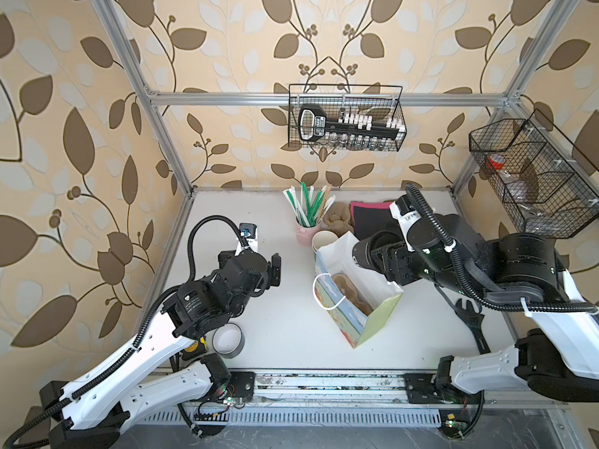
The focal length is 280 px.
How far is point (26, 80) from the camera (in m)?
0.556
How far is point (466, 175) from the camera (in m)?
1.183
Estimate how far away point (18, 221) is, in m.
0.550
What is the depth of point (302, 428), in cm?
70.1
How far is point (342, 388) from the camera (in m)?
0.762
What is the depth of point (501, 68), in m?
0.873
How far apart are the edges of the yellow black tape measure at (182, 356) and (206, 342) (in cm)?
7.4
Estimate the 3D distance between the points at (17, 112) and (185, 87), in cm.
47.7
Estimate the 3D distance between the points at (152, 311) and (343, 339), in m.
0.577
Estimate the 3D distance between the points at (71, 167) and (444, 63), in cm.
106.1
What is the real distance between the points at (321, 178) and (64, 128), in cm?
84.9
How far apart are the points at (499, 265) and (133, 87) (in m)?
1.064
